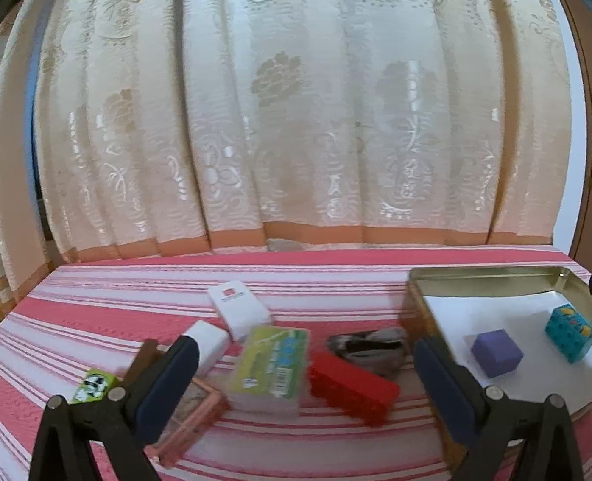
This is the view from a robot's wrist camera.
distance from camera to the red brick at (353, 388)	0.142 metres.
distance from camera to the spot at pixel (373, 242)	0.417 metres.
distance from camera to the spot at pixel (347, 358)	0.171 metres.
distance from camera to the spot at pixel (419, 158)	0.352 metres.
